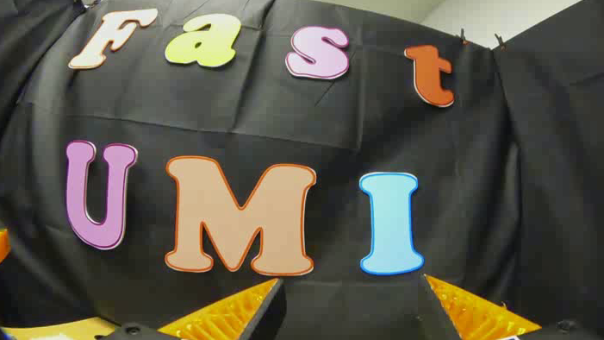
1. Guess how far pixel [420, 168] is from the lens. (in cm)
69.9
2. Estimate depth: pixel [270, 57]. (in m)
0.739
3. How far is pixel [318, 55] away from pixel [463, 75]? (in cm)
56.3
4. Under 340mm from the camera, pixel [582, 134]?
no
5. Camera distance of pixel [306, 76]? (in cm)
73.2
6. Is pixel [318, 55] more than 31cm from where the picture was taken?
yes
